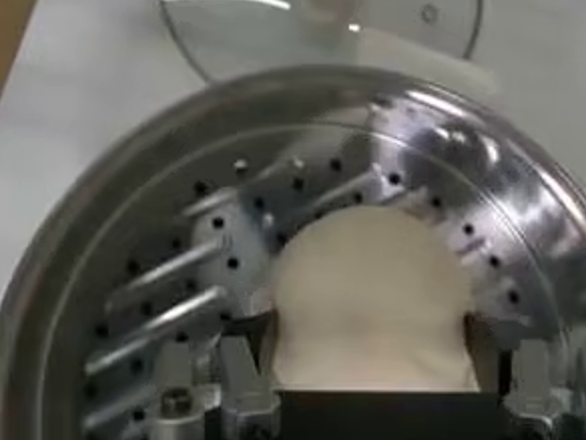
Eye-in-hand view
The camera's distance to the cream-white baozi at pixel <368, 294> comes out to 241 millimeters.
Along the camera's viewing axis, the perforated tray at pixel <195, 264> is 348 millimeters out.
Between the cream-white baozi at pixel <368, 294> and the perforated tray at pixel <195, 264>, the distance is 132 millimeters.
